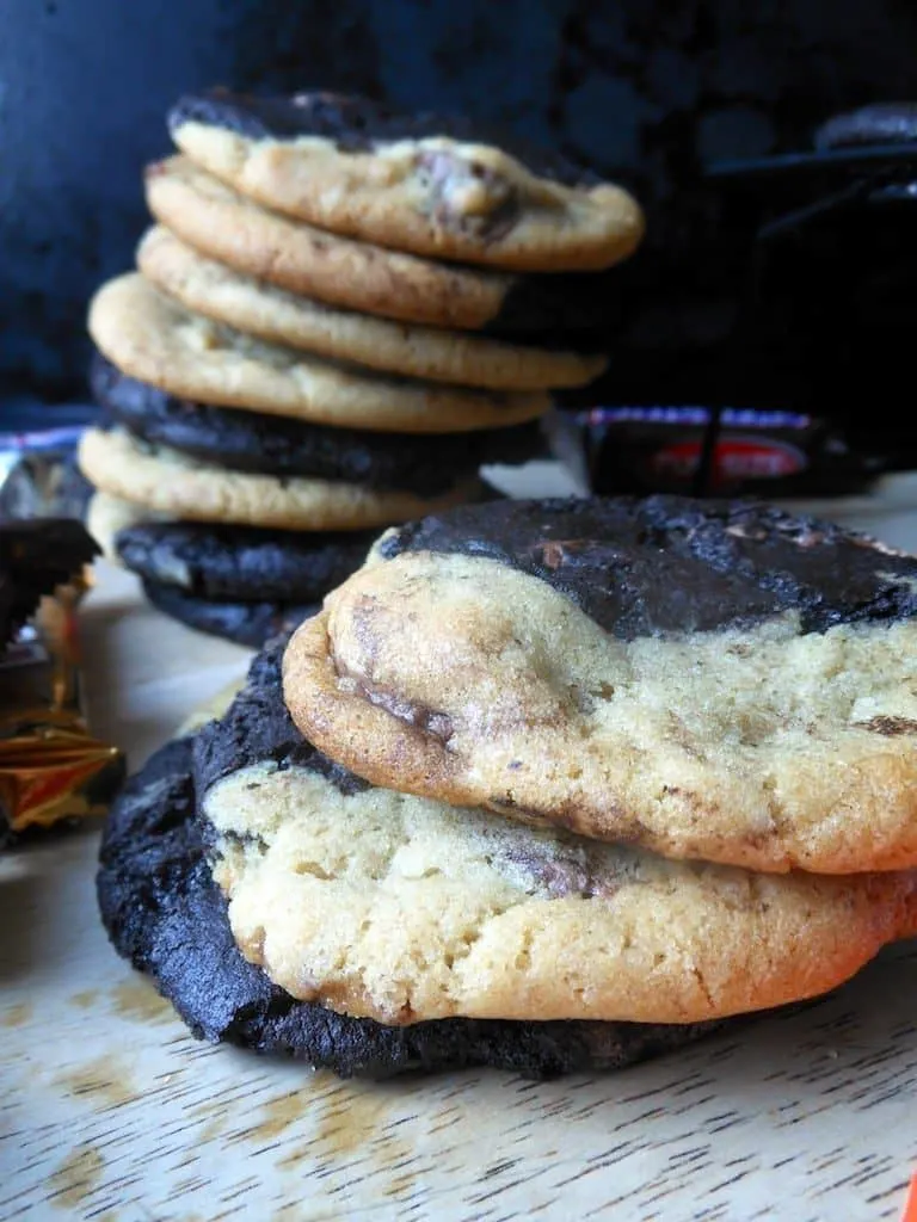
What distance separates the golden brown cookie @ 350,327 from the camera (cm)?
30.0
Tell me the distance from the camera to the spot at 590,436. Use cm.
40.2
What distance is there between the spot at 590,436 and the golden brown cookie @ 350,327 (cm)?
11.4
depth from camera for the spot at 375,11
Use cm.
38.2
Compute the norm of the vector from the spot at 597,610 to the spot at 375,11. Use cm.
20.6
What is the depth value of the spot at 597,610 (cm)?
22.9
